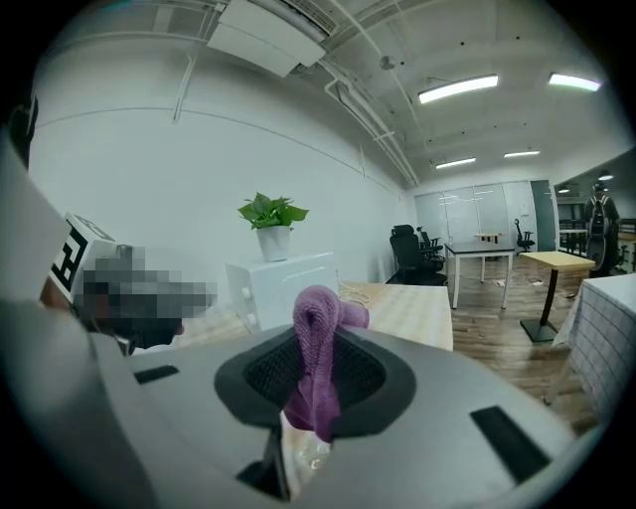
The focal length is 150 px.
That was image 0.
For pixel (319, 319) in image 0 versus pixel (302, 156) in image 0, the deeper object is pixel (302, 156) in image 0.
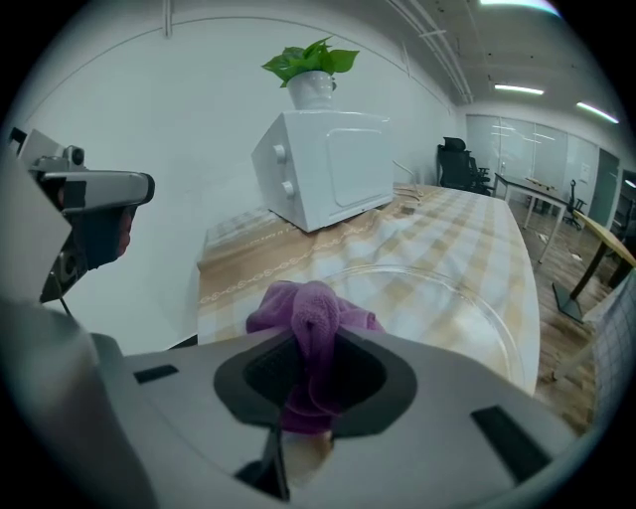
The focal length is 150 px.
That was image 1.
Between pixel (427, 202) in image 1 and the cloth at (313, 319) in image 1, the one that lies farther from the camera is pixel (427, 202) in image 1.
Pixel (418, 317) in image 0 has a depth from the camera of 0.4m.
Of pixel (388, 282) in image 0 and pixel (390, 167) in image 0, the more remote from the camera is pixel (390, 167) in image 0.
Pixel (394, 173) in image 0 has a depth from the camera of 3.8m.
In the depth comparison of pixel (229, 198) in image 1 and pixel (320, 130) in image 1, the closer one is pixel (320, 130) in image 1.
